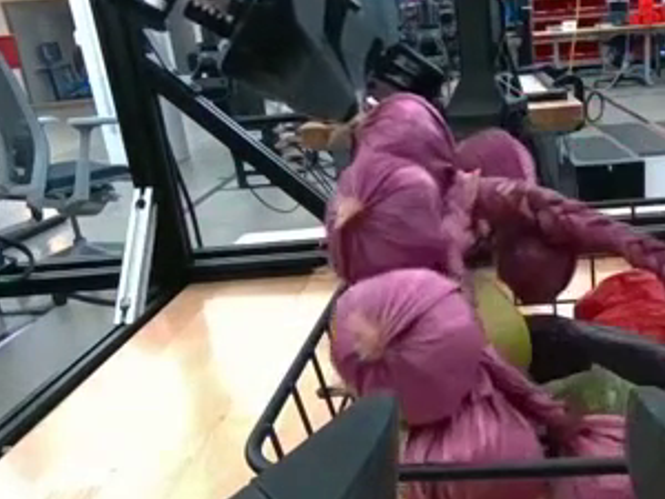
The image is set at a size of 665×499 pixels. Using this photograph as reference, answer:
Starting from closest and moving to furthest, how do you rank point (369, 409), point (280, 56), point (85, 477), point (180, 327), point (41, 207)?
point (369, 409)
point (280, 56)
point (85, 477)
point (180, 327)
point (41, 207)

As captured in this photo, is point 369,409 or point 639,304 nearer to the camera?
point 369,409

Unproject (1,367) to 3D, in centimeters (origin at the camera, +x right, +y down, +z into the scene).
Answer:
(-134.6, 49.6, 317.4)

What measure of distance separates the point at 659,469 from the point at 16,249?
95.0 cm

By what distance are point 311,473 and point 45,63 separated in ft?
18.365

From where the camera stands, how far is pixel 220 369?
0.604 metres

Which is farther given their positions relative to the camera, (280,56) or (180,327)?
(180,327)

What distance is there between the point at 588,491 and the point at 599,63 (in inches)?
227.06

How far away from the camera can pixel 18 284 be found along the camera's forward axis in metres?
0.890

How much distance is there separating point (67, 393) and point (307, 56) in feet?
1.295

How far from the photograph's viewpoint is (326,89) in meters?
0.340

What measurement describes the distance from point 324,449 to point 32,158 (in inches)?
158.49

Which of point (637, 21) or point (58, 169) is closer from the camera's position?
point (58, 169)

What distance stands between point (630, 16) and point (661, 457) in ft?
18.556

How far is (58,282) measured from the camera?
0.882m

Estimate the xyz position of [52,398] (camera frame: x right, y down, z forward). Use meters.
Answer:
(-0.217, 0.119, 0.597)

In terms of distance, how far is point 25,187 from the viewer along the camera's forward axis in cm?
381.8

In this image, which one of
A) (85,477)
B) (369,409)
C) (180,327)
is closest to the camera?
(369,409)

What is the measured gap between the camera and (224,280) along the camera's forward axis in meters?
0.834

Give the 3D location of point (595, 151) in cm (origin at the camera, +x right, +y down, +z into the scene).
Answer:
(108.2, -40.5, 280.8)

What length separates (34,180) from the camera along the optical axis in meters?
3.775

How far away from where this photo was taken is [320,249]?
0.829 meters

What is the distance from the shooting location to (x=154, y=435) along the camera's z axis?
510 millimetres
